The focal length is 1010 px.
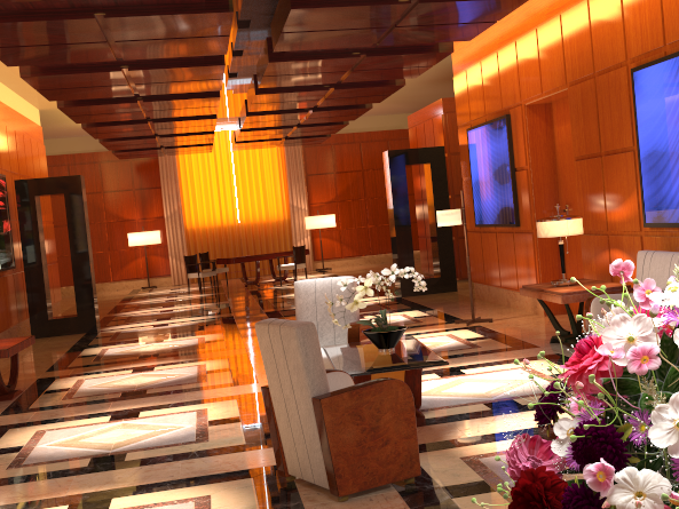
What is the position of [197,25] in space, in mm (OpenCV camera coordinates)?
(-1244, -2023, 9109)

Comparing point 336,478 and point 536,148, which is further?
point 536,148

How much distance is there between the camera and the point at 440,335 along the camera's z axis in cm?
1168

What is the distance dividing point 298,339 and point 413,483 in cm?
106

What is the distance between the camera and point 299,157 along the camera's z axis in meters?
28.3

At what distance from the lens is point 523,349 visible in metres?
9.96

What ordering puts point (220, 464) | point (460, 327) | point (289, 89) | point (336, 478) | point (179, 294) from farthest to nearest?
1. point (179, 294)
2. point (289, 89)
3. point (460, 327)
4. point (220, 464)
5. point (336, 478)

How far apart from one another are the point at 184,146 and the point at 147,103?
8.52 meters

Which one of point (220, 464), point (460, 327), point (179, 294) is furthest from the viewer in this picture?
point (179, 294)

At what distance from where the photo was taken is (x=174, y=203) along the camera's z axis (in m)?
27.9

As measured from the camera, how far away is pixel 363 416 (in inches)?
211

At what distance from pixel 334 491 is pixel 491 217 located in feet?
29.8

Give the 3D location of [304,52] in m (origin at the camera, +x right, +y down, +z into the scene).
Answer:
(-0.40, -2.30, 11.60)

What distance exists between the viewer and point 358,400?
5362mm

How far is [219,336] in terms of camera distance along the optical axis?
14.0 metres

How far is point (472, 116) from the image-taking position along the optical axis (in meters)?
14.6

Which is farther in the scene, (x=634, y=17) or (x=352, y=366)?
(x=634, y=17)

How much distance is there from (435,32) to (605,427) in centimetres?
944

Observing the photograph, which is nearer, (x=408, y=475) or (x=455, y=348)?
(x=408, y=475)

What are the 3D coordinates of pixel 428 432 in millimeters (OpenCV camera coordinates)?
(597, 1192, 6753)

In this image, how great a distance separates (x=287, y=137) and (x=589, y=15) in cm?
1364

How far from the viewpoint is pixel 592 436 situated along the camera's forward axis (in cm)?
133

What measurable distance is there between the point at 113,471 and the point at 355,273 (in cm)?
1847
